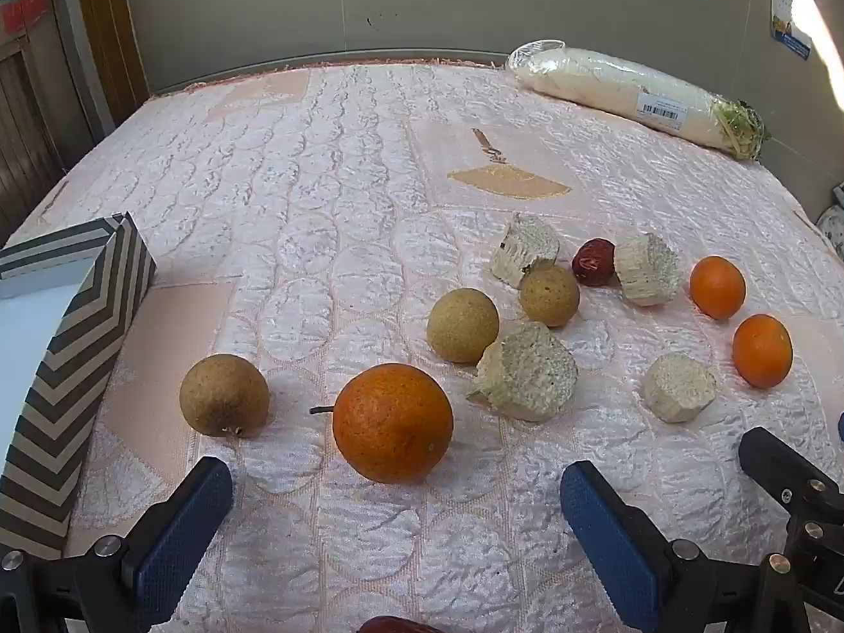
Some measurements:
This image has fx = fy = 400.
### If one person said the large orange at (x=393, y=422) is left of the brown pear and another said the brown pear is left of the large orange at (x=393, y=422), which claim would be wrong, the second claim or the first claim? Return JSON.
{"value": "the first claim"}

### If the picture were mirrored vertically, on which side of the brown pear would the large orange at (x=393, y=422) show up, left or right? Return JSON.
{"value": "right"}

